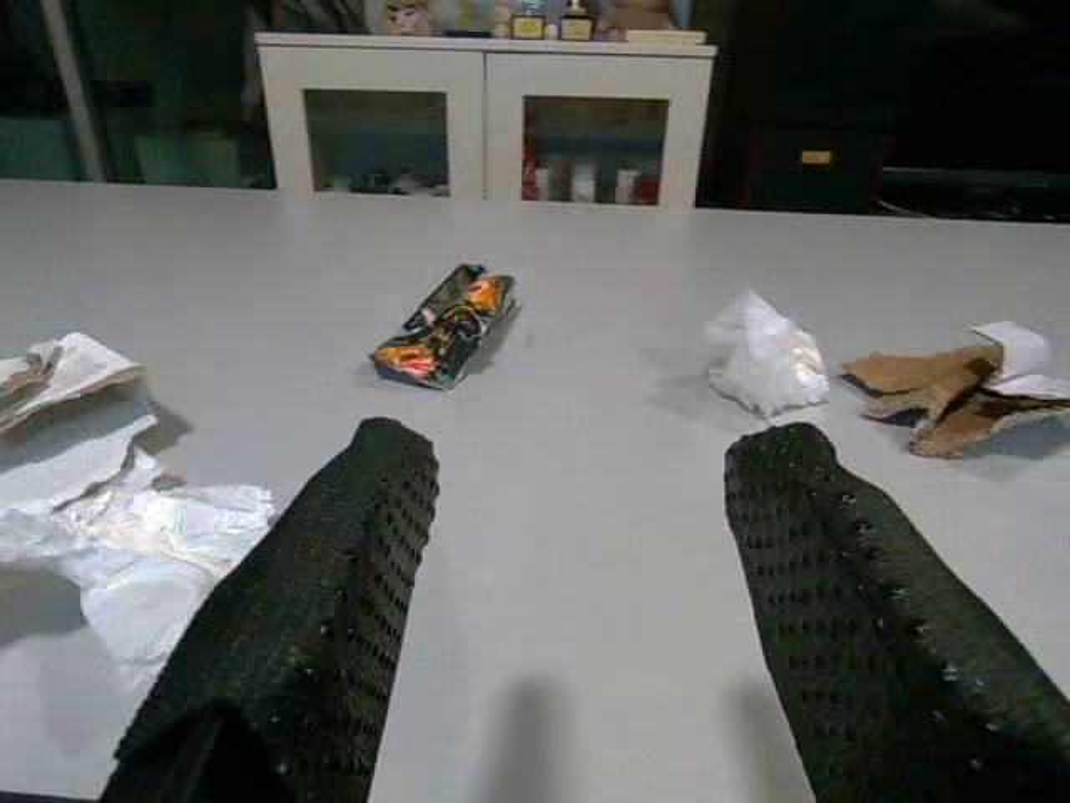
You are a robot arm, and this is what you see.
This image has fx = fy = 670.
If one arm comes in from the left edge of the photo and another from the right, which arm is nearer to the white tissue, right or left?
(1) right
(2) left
1
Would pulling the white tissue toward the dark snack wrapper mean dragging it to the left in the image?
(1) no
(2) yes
2
